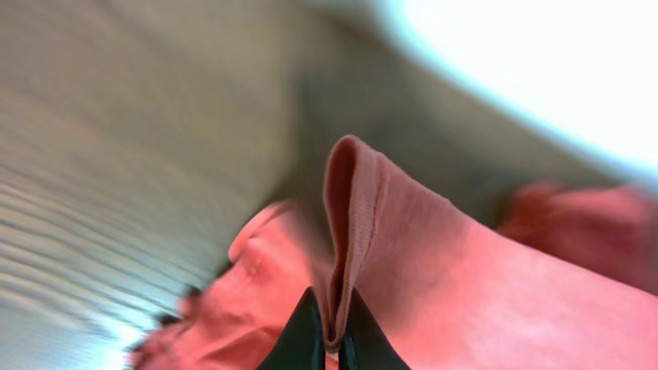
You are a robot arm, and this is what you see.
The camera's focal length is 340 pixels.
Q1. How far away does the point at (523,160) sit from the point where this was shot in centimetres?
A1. Roughly 39.0cm.

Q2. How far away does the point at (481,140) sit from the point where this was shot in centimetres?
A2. Roughly 37.7cm.

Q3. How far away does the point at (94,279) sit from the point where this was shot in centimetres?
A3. Roughly 26.6cm.

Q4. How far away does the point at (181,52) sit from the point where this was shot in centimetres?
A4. Roughly 30.0cm.

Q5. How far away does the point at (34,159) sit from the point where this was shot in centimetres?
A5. Roughly 26.3cm.

